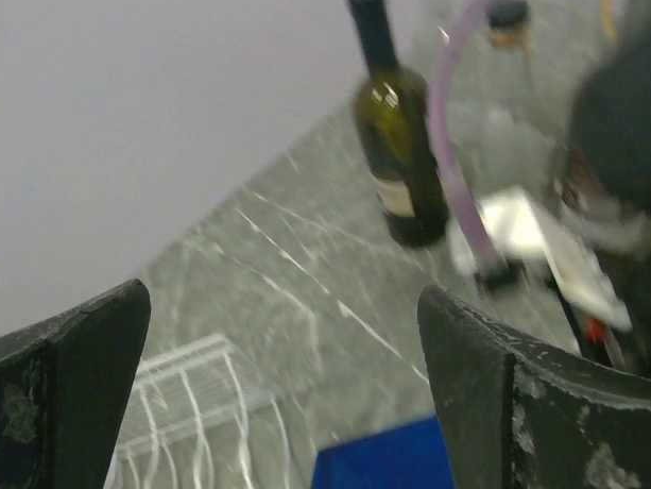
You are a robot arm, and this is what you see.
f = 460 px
fingertips to the rack at (x=181, y=405) along approach axis - 92 millimetres
hand lateral shift for the rack at (x=181, y=405) - 127 millimetres left
